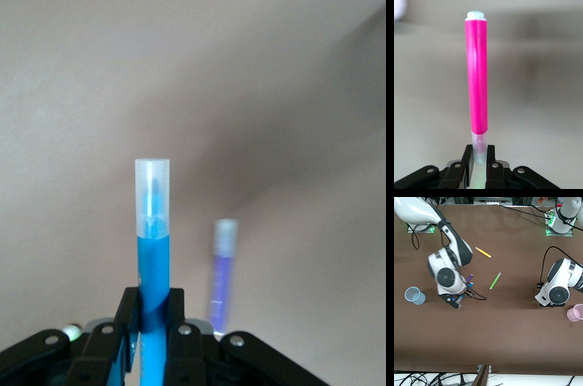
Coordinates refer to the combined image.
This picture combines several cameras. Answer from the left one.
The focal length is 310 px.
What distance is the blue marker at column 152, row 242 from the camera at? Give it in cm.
approx. 14.3 centimeters
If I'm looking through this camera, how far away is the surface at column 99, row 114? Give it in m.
approx. 0.261 meters
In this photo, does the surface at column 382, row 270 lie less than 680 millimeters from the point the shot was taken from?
yes
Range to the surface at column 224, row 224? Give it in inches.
approx. 11.9 inches
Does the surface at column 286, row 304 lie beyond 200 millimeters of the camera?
yes
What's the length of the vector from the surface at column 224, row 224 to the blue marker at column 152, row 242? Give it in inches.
approx. 6.5 inches
